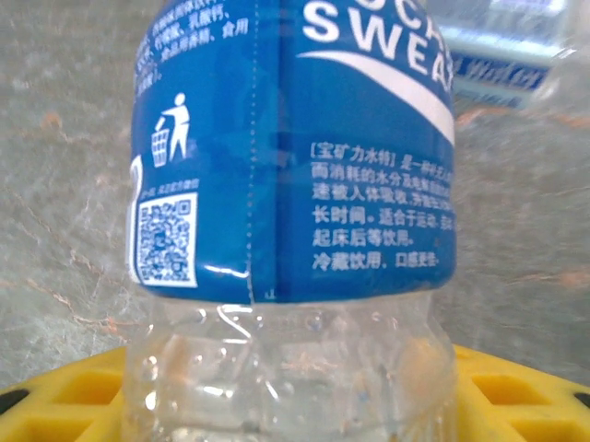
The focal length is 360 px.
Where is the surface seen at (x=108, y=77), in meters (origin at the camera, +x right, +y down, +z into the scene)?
(-0.157, -0.116, 0.295)

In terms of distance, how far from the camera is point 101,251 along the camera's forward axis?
0.792ft

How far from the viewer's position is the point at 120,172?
26.1 cm

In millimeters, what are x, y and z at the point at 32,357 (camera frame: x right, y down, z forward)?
(-167, 88, 224)

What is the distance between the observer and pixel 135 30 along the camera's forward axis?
30.8 cm

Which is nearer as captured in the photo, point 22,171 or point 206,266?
point 206,266

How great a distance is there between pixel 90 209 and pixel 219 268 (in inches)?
9.40

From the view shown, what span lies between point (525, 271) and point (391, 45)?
0.180 meters

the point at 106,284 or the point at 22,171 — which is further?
the point at 22,171

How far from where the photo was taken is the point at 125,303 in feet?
0.742

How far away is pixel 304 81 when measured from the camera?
0.059 metres

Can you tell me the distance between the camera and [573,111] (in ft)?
0.730

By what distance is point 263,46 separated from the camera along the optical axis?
0.059 m

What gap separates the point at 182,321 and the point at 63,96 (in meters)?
0.312

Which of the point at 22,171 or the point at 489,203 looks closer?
the point at 489,203

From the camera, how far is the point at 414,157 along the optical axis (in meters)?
0.068

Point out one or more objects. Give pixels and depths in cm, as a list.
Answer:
- blue label (296, 138): 5.8 cm

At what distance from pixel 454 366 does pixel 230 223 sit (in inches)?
2.15
